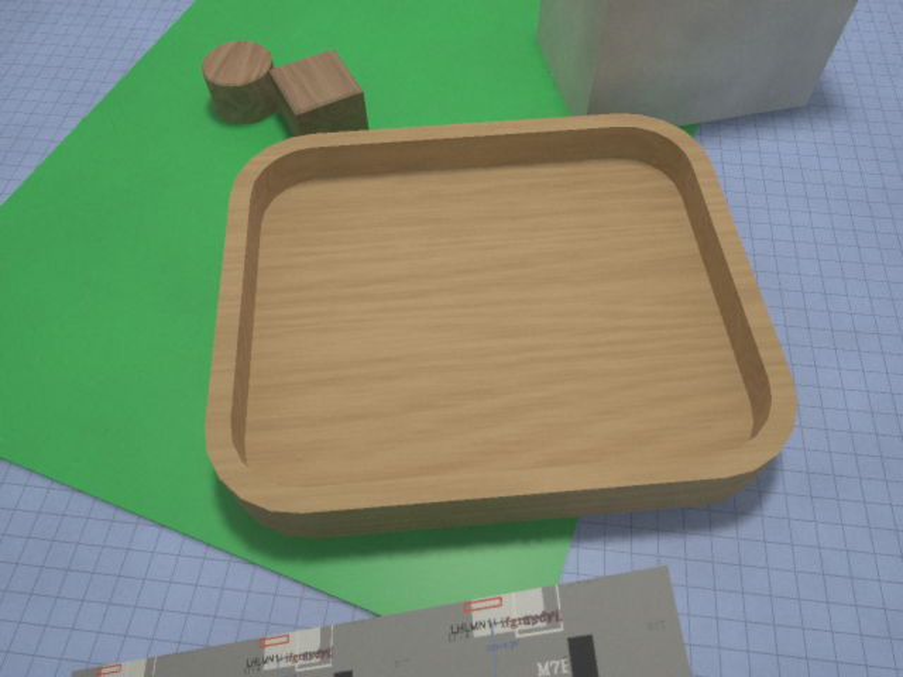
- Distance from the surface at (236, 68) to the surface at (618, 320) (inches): 8 inches
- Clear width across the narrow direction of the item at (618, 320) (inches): 6 inches
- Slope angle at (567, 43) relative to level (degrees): 90°
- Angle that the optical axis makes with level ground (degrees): 58°
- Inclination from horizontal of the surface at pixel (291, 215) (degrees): 0°
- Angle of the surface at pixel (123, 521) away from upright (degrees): 90°
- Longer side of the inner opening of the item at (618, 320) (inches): 7 inches
